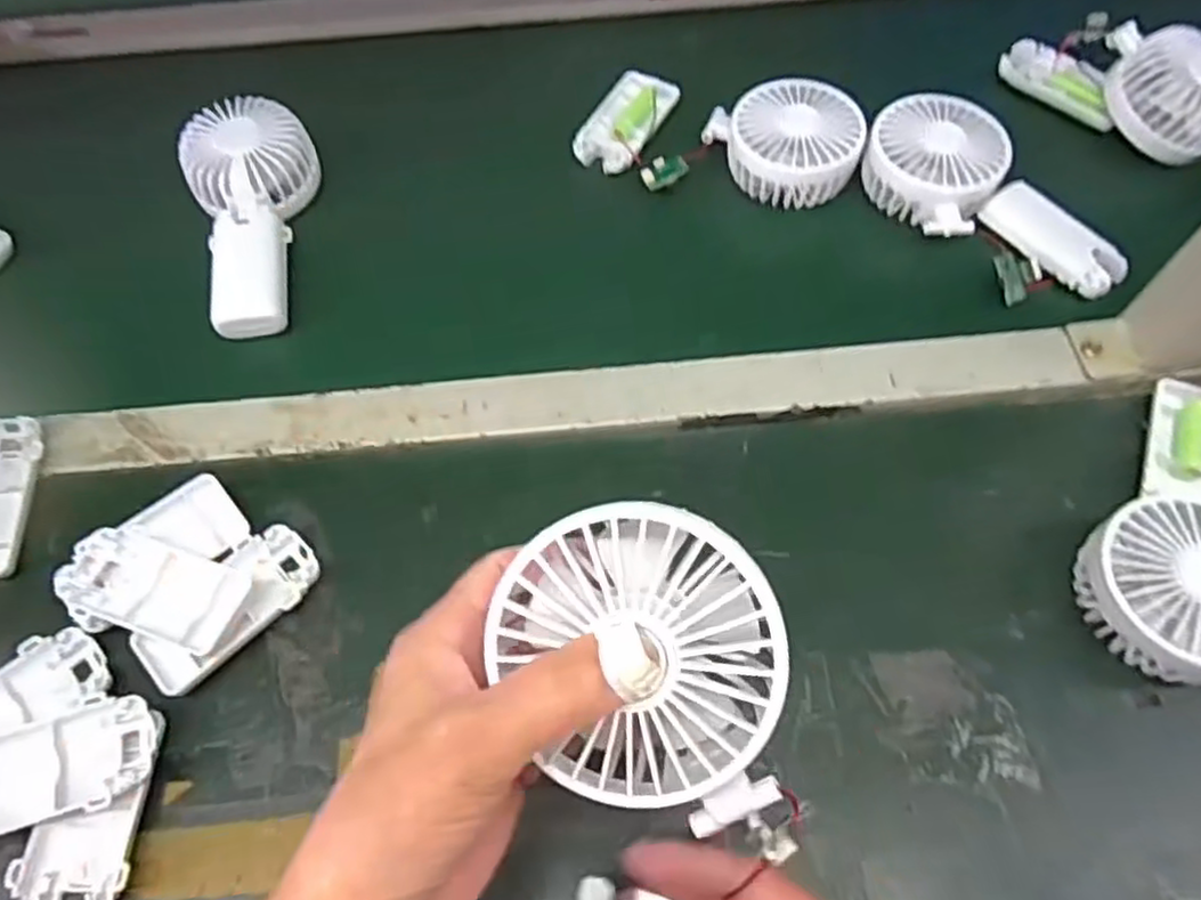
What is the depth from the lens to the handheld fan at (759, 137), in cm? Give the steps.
Edge pixels: (574, 135), (861, 161)
Real size across the view ≈ 20.1 cm
Apparent size = √((861 - 574)² + (161 - 135)²) = 288 px
Focal length ≈ 780 px
Distance = focal length · real size / apparent size = 780 · 20.1 / 288 = 54.4 cm
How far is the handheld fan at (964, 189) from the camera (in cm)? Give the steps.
Edge pixels: (862, 158), (1128, 263)
Real size across the view ≈ 19.0 cm
Apparent size = √((1128 - 862)² + (263 - 158)²) = 286 px
Distance = focal length · real size / apparent size = 780 · 19.0 / 286 = 51.8 cm
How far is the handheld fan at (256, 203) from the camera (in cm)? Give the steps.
Edge pixels: (236, 95), (283, 333)
Real size across the view ≈ 16.3 cm
Apparent size = √((283 - 236)² + (333 - 95)²) = 243 px
Distance = focal length · real size / apparent size = 780 · 16.3 / 243 = 52.3 cm
